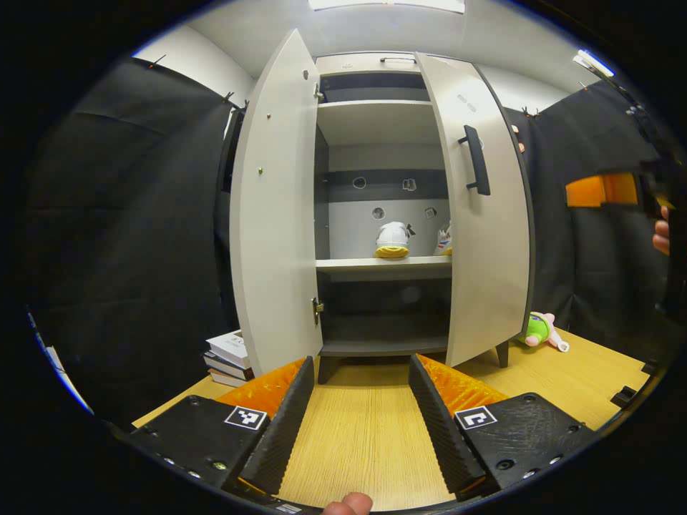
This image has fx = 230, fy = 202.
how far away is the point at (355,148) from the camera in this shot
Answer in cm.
68.3
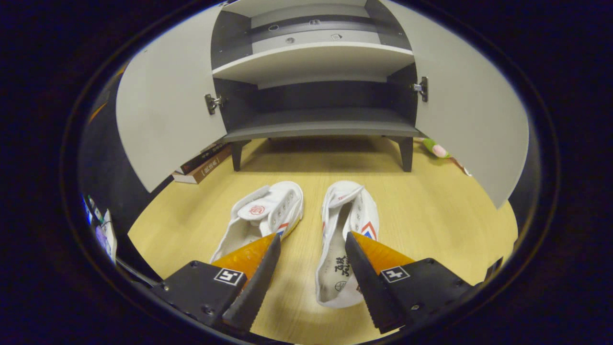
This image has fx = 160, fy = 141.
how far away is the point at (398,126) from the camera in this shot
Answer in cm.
26.5
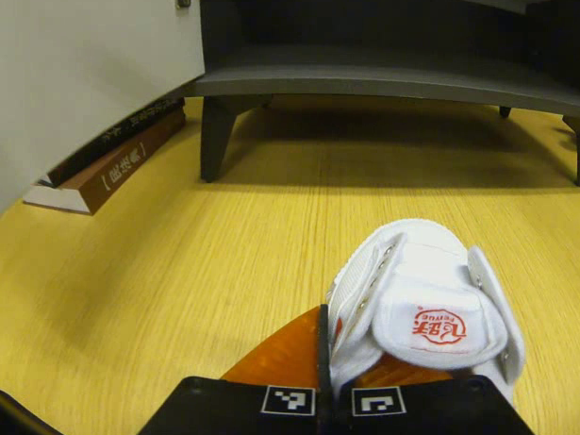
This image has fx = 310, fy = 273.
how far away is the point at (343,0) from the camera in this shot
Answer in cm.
33.7
